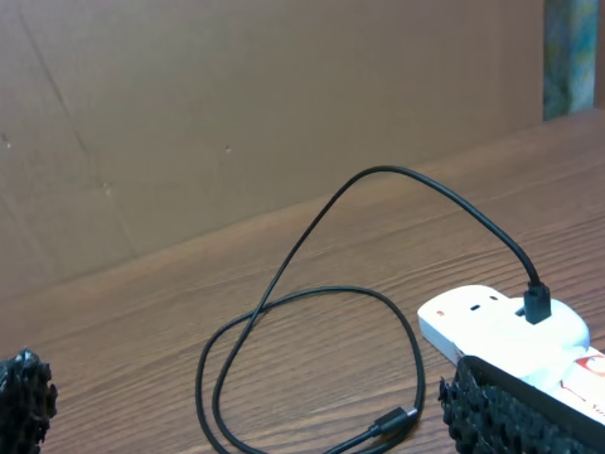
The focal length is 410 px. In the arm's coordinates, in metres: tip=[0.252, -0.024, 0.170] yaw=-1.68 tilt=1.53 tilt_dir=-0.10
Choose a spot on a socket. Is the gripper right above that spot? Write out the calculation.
Socket: pixel (487, 323)
Going straight down, the gripper lands: below the picture
Gap right in the picture: about 0.109 m
Gap up in the picture: about 0.133 m
Picture right, in the arm's axes = (cos(yaw), sin(yaw)) = (cos(-1.68), sin(-1.68)) = (-0.109, -0.994)
Picture up, in the arm's axes = (-sin(yaw), cos(yaw)) = (0.994, -0.109)
Move = gap right * picture right + gap up * picture up = 0.109 * (-0.109, -0.994) + 0.133 * (0.994, -0.109) = (0.120, -0.123) m
New position = tip + move = (0.252, -0.024) + (0.120, -0.123) = (0.372, -0.147) m
Length of the move = sqrt(0.120^2 + (-0.123)^2) = 0.172 m
Lined up (within 0.02 m)? 0.172 >= 0.02, so no
